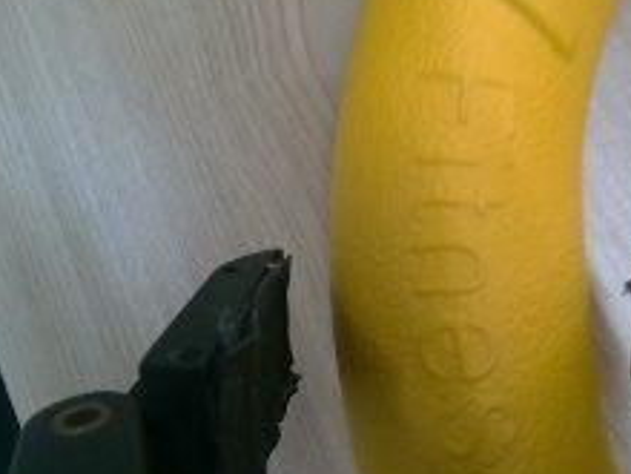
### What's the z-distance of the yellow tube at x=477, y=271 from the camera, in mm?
Estimated at 89 mm.

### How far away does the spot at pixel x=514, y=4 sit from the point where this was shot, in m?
It's about 0.092 m away.

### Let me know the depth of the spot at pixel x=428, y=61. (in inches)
I'd say 3.7 in.

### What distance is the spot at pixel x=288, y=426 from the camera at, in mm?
Roughly 131 mm.

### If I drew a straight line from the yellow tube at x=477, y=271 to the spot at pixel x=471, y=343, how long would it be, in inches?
My estimate is 0.4 in.

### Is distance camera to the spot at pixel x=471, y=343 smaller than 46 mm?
no

